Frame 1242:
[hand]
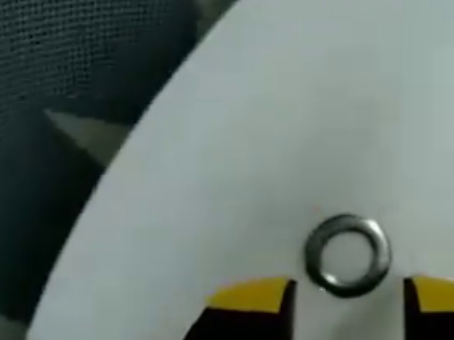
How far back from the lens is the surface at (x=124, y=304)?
around 16 cm

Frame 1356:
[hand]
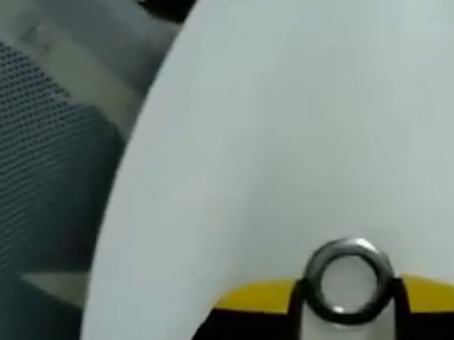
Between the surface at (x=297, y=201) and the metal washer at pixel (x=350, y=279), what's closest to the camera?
the metal washer at pixel (x=350, y=279)

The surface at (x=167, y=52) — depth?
around 23 cm

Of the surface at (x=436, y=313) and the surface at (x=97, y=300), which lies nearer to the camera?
the surface at (x=436, y=313)

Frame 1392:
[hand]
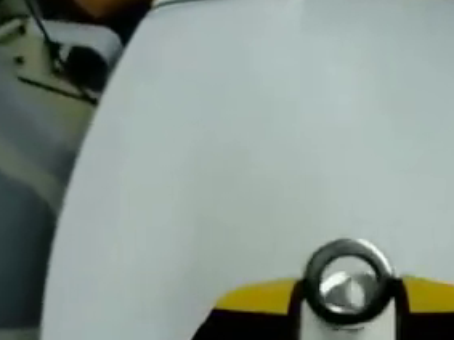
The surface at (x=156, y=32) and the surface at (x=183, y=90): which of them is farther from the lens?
the surface at (x=156, y=32)

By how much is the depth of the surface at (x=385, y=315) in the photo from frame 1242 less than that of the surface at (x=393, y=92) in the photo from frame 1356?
4 cm

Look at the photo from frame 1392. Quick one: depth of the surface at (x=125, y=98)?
around 30 cm

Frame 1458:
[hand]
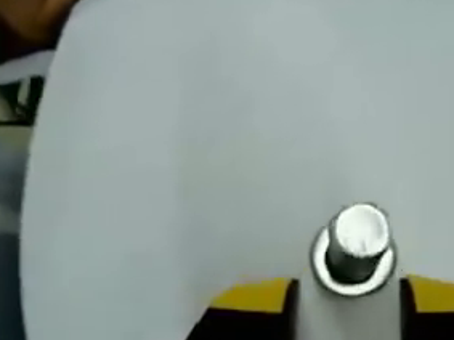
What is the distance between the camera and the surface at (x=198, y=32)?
around 24 cm

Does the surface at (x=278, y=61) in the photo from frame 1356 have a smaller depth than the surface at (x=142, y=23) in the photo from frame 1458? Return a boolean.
true

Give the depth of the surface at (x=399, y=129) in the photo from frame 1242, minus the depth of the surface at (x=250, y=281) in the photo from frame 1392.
-7 cm

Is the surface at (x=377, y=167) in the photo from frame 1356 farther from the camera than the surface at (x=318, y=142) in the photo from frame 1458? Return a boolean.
false

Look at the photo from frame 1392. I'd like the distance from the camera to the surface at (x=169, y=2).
around 36 cm

